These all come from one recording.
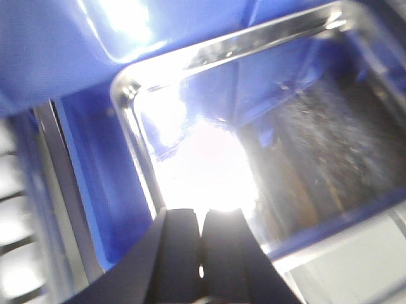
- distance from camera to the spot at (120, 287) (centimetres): 8
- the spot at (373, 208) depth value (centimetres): 26
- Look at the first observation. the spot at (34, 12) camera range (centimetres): 22
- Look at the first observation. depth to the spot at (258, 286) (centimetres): 8
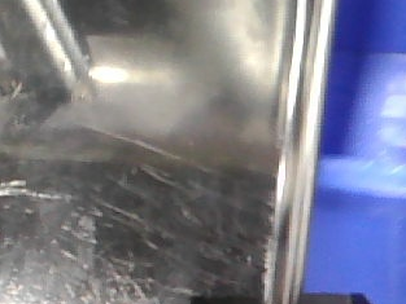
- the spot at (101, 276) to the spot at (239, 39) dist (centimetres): 7
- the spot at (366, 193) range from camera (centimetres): 23
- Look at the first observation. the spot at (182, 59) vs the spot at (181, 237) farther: spot at (182, 59)
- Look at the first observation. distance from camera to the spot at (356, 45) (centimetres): 32
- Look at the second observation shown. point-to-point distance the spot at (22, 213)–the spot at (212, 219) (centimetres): 6
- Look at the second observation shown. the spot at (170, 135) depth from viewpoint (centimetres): 18
